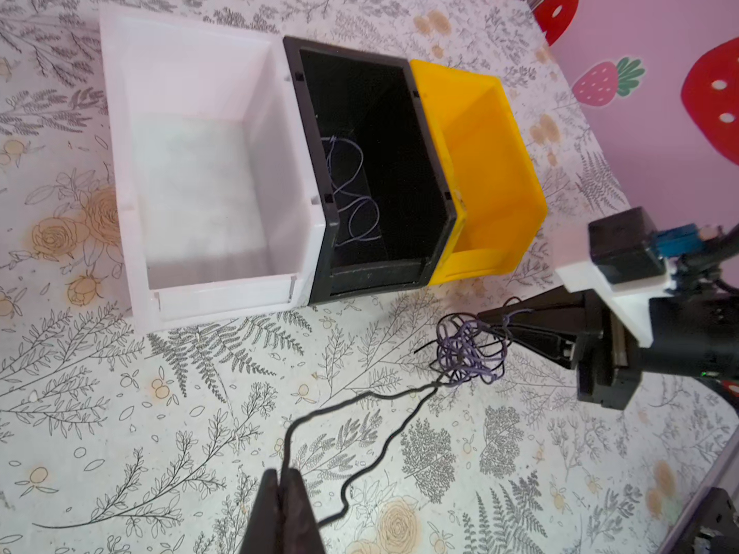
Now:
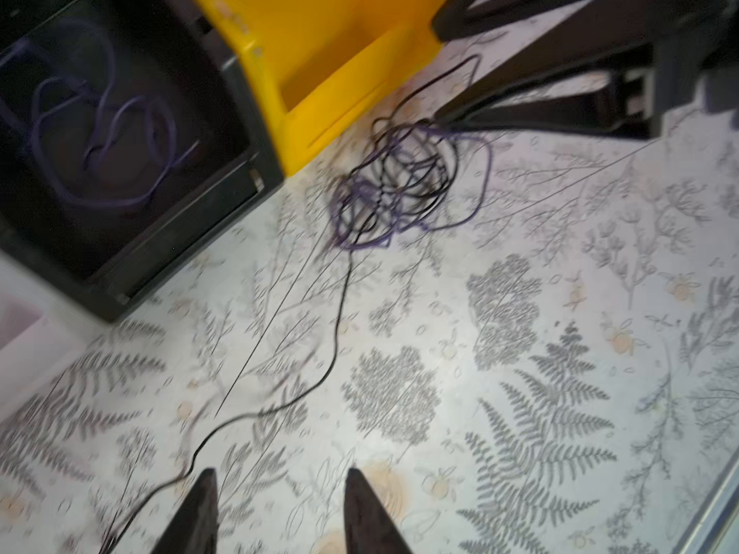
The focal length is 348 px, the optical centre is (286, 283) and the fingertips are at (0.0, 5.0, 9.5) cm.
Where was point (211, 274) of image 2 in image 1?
[351, 313]
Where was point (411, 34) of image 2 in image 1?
[506, 256]
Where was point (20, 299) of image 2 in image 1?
[303, 257]
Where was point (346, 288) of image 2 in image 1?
[422, 371]
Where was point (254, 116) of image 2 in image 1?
[442, 245]
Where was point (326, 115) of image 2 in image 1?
[458, 267]
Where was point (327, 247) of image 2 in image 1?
[419, 339]
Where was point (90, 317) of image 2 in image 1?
[309, 293]
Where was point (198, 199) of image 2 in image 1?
[390, 266]
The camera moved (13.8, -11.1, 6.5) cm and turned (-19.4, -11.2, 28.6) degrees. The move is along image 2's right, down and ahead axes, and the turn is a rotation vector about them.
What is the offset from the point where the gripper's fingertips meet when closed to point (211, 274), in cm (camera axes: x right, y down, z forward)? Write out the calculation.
Same point in image 1: (351, 313)
Lens distortion: small
Corrected for the turn = (351, 313) rotated by (19.4, 11.2, -28.6) degrees = (404, 139)
Disparity in x = 404 − 211 = 193 px
Pixels from centre = 404 − 286 = 118 px
Depth = (focal length × move right − pixels from centre × move ahead) / disparity = (348 × 13.8 − 118 × 6.5) / 193 = (4802.4 − 767) / 193 = 4035.4 / 193 = 20.9 cm
Right of the camera = (x − centre x) × depth / focal length = (211 − 286) × 20.9 / 348 = -4.5 cm
Down from the camera = (y − centre y) × depth / focal length = (274 − 283) × 20.9 / 348 = -0.5 cm
From the fingertips = (right, down, depth) − fingertips = (-4.5, -0.5, 20.9) − (0.0, 5.0, 9.5) = (-4.5, -5.5, 11.4) cm
If I closed now, would that point be between the fingertips? no
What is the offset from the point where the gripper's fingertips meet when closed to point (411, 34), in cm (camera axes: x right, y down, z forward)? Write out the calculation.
Same point in image 1: (506, 256)
Lens distortion: small
Corrected for the turn = (506, 256) rotated by (19.4, 11.2, -28.6) degrees = (572, -48)
Disparity in x = 572 − 411 = 161 px
Pixels from centre = 572 − 286 = 286 px
Depth = (focal length × move right − pixels from centre × move ahead) / disparity = (348 × 13.8 − 286 × 6.5) / 161 = (4802.4 − 1859) / 161 = 2943.4 / 161 = 18.3 cm
Right of the camera ≈ 6.6 cm
Down from the camera ≈ -12.3 cm
From the fingertips = (right, down, depth) − fingertips = (6.6, -12.3, 18.3) − (0.0, 5.0, 9.5) = (6.6, -17.3, 8.8) cm
If I closed now, would that point be between the fingertips? no
